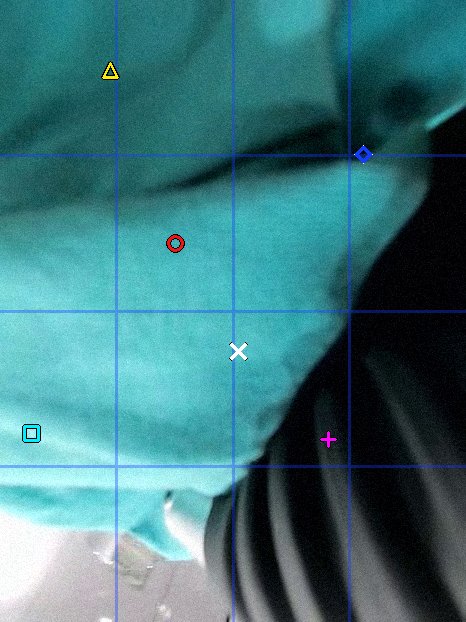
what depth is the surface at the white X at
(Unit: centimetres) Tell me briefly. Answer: Around 6.7 cm.
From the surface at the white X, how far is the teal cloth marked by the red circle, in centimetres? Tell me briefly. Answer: Straight line: 2.8 cm.
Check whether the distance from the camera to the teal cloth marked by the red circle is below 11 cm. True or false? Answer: true
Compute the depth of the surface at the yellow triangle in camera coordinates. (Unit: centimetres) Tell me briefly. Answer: Estimated at 5.9 cm.
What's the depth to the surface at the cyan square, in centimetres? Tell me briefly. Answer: 6.9 cm or so.
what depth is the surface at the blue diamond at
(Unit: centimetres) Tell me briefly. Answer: About 6.2 cm from the camera.
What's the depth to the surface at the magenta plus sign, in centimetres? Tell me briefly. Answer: 6.4 cm from the camera.
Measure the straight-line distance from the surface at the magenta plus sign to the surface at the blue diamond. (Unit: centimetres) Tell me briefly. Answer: Estimated: 6.1 cm.
